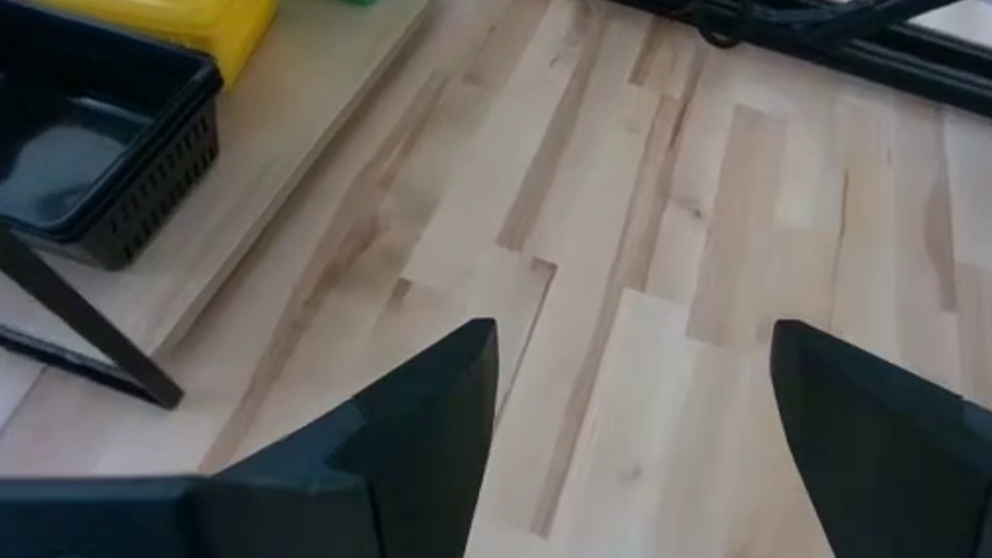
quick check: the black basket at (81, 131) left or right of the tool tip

Left.

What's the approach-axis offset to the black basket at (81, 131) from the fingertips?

259 millimetres.

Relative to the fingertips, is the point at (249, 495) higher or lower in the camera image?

Lower.

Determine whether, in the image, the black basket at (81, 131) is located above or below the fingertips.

Above.

